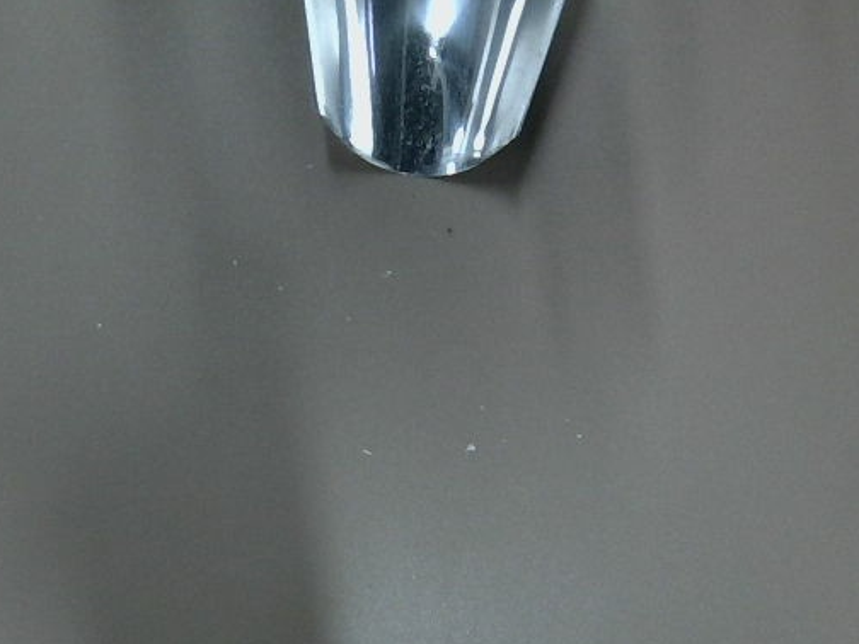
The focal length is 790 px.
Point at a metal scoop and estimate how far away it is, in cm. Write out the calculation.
Pixel: (430, 45)
Edge pixels: (314, 66), (541, 66)
Size in the image = 541 - 314 = 227 px
Physical size: about 7.3 cm
Distance = focal length * physical size / size in the image = 790 * 7.3 / 227 = 25.4 cm
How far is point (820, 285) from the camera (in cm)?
28.4
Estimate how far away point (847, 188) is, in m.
0.282
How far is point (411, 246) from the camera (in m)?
0.284
